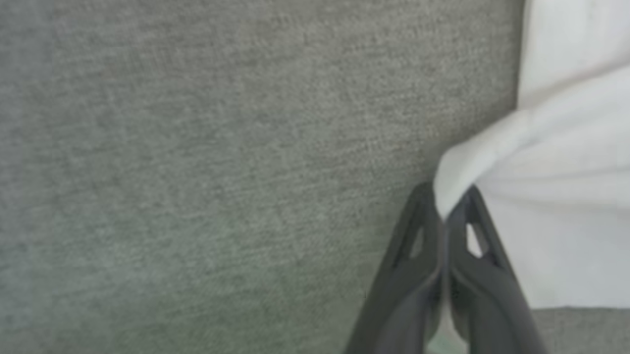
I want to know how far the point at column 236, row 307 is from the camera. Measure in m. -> 0.111 meters
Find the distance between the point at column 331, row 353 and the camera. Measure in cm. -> 11.6 centimeters
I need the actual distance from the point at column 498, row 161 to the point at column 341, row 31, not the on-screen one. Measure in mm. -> 42 millimeters
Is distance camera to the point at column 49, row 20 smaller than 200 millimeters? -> yes
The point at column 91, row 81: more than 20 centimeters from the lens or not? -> no
